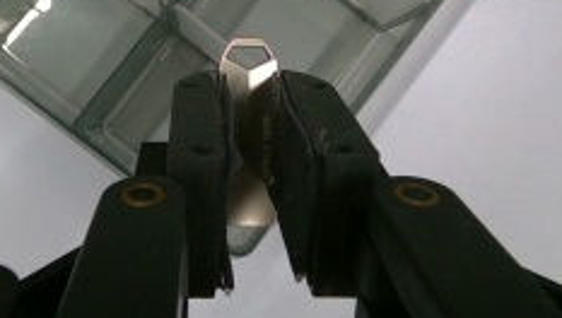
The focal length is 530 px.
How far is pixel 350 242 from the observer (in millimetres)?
72

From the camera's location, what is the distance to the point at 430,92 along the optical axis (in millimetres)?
209

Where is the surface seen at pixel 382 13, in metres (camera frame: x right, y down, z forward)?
(0.036, -0.053, 0.191)

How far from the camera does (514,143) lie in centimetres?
21.6

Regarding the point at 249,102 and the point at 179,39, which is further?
the point at 179,39

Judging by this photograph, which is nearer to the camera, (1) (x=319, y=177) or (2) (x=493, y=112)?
(1) (x=319, y=177)

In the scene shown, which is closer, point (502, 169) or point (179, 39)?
point (179, 39)

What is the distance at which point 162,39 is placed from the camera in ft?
0.60

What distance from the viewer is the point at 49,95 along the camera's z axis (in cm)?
18.4

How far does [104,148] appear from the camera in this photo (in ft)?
0.53

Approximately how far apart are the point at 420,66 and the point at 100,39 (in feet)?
0.40

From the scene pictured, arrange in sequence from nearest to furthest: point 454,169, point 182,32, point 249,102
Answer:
point 249,102 → point 182,32 → point 454,169

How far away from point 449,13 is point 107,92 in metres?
0.14

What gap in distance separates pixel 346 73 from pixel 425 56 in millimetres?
32

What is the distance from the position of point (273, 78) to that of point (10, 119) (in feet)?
0.43

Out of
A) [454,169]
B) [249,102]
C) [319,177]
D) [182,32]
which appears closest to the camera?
[319,177]

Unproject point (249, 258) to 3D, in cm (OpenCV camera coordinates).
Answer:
(-1.3, 3.8, 20.2)

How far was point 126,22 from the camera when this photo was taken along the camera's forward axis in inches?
7.42

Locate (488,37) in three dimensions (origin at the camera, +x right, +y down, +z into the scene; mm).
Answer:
(80, -48, 212)

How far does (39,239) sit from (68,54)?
0.07m

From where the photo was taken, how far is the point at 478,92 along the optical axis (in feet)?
0.70

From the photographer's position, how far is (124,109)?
0.19m

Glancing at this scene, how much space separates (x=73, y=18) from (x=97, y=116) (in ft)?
0.17
